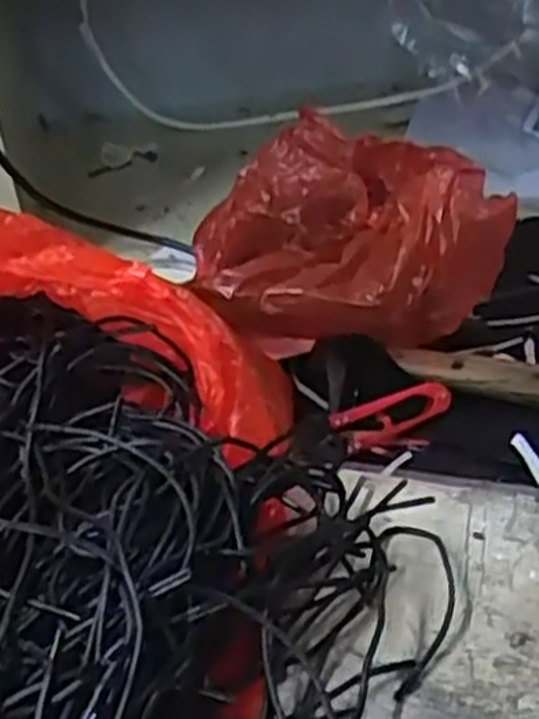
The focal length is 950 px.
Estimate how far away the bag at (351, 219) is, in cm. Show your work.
Edge pixels: (194, 233), (513, 233)
True span ≈ 19.3 cm
Span in pixels = 513 − 194 = 319 px
Distance = focal length × true span ÷ span in pixels = 950 × 19.3 ÷ 319 = 57.5 cm
